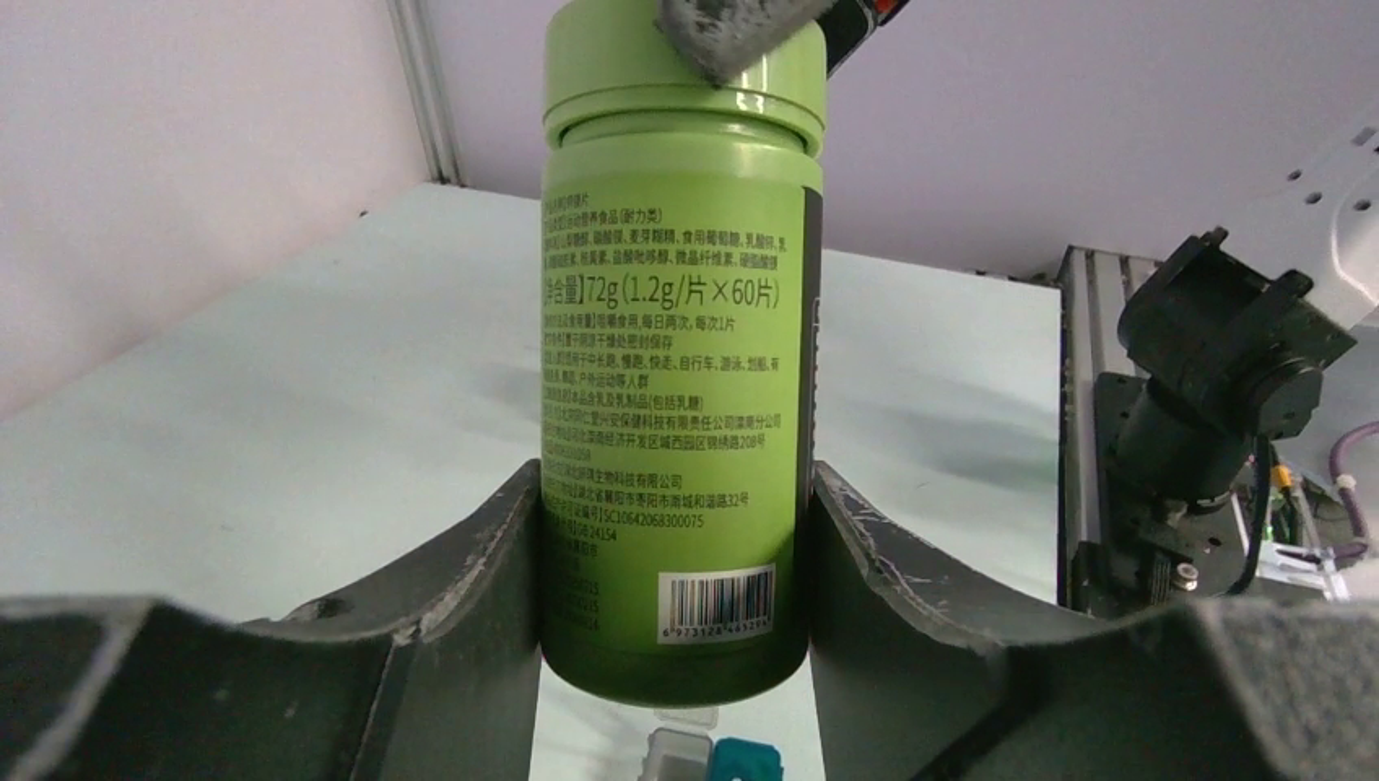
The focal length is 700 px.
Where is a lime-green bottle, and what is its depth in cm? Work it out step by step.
Position in the image: (682, 204)
Edge pixels: (671, 705), (686, 64)
Apparent span = √((686 − 671)² + (705 − 64)²) = 641 px
Physical span ≈ 10.0 cm
Depth = focal length × physical span / apparent span = 700 × 10.0 / 641 = 10.9 cm
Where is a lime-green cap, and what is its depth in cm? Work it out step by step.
Position in the image: (615, 65)
Edge pixels: (545, 72), (824, 79)
Apparent span = √((824 − 545)² + (79 − 72)²) = 279 px
Physical span ≈ 4.5 cm
Depth = focal length × physical span / apparent span = 700 × 4.5 / 279 = 11.3 cm
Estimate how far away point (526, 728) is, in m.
0.110
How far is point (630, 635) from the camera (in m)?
0.112
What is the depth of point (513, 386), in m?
0.522
